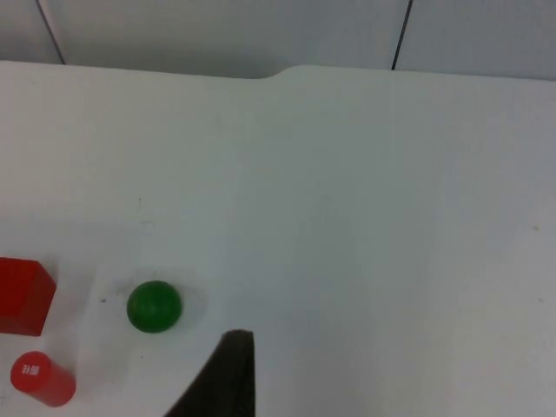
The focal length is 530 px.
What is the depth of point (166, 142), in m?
0.567
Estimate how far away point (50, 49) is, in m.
0.643
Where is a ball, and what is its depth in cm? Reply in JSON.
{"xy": [154, 306], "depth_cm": 43.3}
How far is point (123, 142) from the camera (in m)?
0.567
